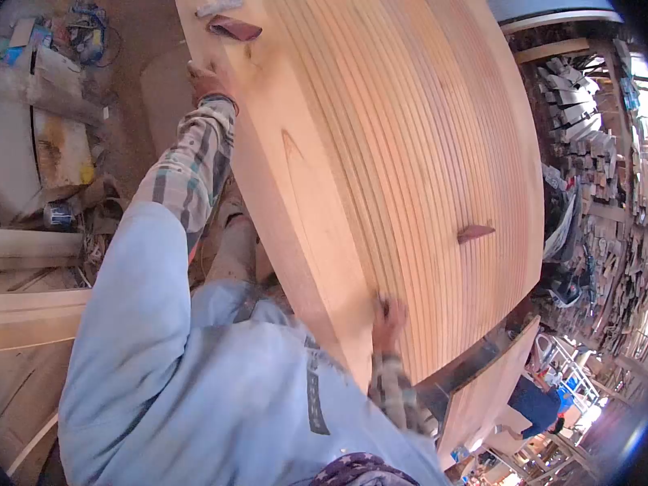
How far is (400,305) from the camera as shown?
21.20 inches

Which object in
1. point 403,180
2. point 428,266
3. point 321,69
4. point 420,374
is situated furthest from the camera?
point 420,374

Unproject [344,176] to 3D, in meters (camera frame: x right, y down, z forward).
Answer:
(0.042, -0.133, 0.484)

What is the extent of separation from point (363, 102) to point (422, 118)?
0.519 ft

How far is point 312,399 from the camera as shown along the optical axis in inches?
10.00

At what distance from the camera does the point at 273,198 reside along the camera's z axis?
1.505 ft

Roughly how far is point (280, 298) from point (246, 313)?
0.360ft

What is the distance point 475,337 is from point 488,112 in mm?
809

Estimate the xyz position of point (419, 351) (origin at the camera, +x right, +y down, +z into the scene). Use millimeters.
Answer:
(312, 348, 703)

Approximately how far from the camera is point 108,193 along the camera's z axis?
817 millimetres

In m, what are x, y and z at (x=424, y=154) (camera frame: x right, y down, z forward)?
(0.243, -0.206, 0.530)

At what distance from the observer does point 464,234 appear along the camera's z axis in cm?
59.6

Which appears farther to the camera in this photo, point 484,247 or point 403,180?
point 484,247

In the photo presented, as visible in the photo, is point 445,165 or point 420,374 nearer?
point 445,165

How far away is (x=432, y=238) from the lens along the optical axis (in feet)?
1.95

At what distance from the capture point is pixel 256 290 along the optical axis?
541 millimetres

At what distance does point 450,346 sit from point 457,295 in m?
0.22

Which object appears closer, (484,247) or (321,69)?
(321,69)

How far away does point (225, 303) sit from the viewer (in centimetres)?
46.1

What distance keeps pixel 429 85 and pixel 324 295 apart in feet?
1.87

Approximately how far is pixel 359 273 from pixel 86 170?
1.29m

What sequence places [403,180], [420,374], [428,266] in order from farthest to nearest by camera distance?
[420,374]
[428,266]
[403,180]

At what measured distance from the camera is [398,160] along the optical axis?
0.51 metres
